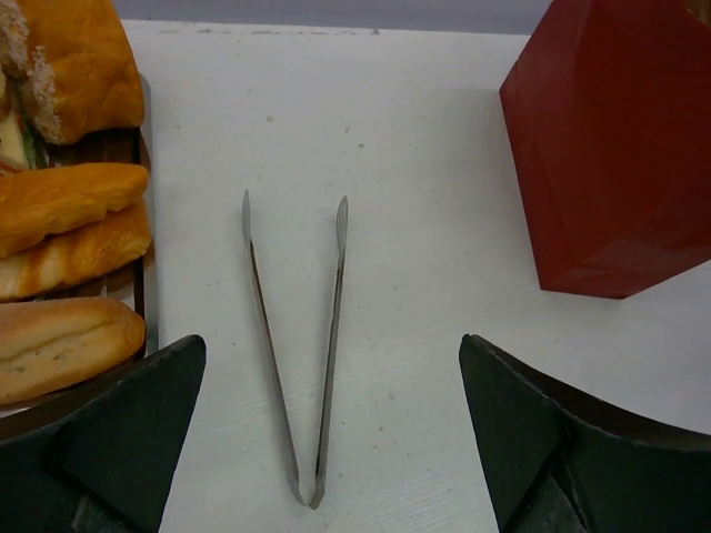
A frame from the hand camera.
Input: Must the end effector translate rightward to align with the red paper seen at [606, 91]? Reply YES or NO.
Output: YES.
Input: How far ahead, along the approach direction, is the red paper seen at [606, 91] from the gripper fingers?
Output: 308 millimetres.
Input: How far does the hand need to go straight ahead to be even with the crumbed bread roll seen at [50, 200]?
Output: 151 millimetres.
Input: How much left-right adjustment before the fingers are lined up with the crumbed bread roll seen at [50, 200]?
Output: Left: 204 millimetres.
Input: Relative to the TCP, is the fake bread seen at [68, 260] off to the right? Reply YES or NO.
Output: NO.
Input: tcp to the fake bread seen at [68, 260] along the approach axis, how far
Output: 139 millimetres.
